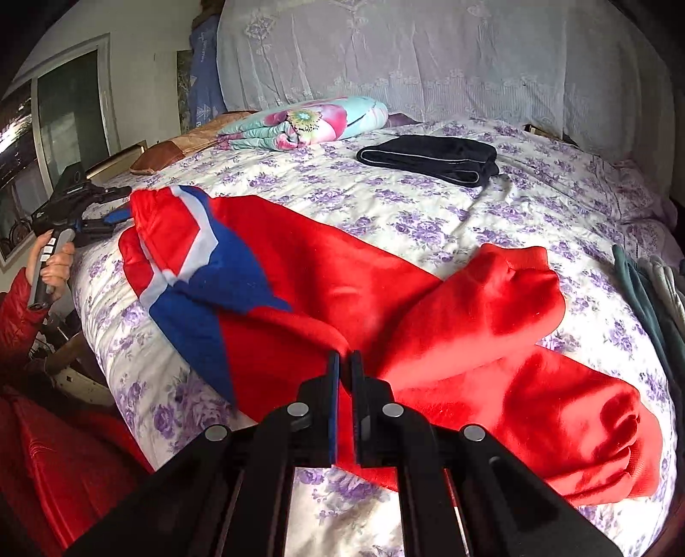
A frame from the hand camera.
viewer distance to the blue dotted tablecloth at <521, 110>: Not found.
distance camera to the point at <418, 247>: 263 mm.
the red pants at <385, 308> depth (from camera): 170 mm.
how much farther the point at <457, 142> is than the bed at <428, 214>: 148 mm.
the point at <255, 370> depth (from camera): 146 mm.
